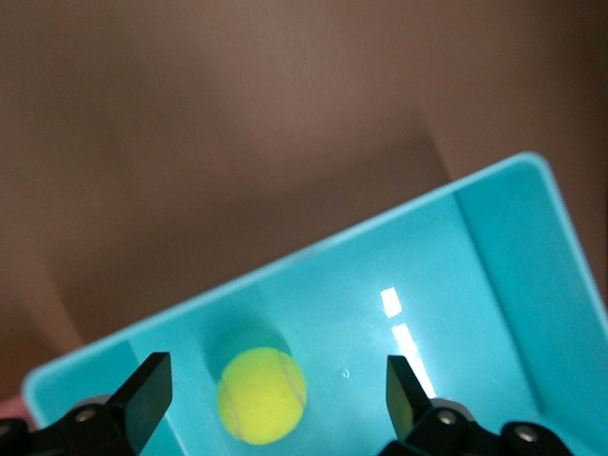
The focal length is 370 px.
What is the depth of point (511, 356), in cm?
29.7
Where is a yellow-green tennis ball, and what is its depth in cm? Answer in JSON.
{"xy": [262, 384], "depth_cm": 26.3}
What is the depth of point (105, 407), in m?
0.11
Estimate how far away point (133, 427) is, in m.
0.12
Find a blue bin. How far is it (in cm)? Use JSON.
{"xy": [467, 280], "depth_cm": 29.2}
